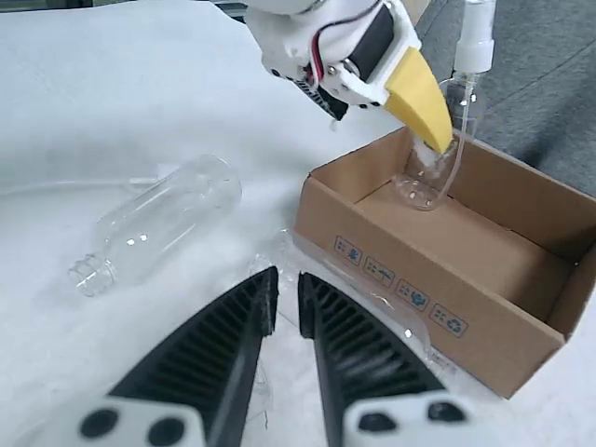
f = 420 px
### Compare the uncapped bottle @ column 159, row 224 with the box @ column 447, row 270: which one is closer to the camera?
The box is closest.

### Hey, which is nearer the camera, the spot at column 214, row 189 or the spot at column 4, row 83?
Looks like the spot at column 214, row 189.

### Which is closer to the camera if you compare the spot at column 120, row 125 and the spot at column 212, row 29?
The spot at column 120, row 125 is nearer the lens.

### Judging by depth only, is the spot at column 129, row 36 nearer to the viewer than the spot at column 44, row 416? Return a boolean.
false

